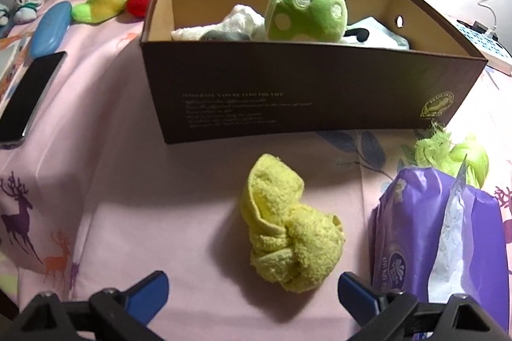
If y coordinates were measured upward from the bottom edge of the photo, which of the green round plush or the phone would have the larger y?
the green round plush
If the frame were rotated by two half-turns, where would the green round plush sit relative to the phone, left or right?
right
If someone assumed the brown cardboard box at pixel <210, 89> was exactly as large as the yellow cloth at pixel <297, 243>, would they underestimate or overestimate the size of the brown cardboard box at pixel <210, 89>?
underestimate
